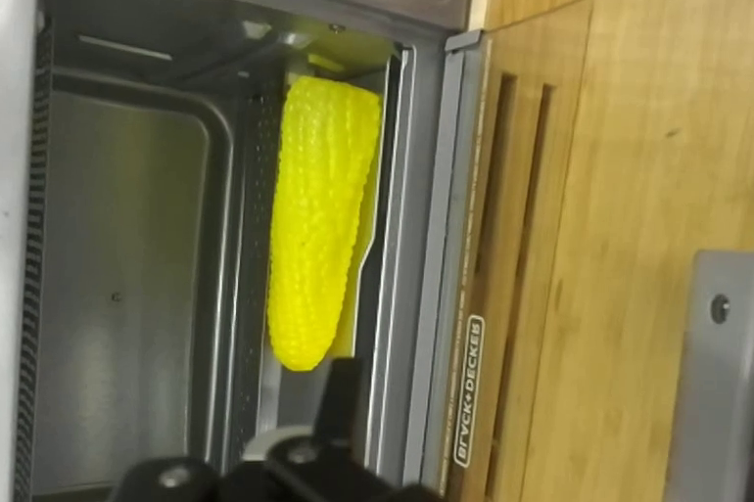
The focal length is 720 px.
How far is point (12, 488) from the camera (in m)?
0.271
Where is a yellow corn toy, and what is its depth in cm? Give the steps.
Position in the image: (330, 122)
Edges: (302, 370), (335, 82)
Span in pixels = √((335 − 302)² + (370 − 82)²) = 290 px
Actual span ≈ 15.6 cm
Distance = focal length × actual span / span in pixels = 720 × 15.6 / 290 = 38.7 cm
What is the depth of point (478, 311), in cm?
35.6
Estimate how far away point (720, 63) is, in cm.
27.8
